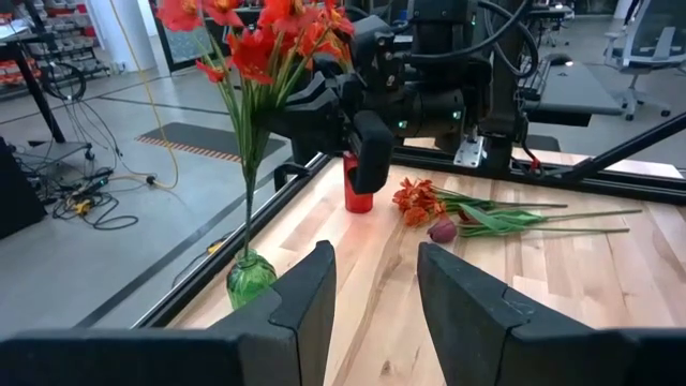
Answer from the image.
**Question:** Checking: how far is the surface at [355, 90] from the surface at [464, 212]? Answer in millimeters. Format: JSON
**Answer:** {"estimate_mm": 351}

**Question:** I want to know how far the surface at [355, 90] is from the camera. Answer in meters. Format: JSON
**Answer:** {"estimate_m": 0.307}

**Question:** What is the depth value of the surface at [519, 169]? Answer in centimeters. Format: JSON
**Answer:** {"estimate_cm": 71.8}

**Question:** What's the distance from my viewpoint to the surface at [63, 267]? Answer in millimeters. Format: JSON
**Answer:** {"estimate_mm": 1824}

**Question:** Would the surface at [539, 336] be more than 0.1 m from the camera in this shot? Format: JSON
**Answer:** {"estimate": false}

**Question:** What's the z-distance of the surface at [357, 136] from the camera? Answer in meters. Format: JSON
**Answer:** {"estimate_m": 0.284}

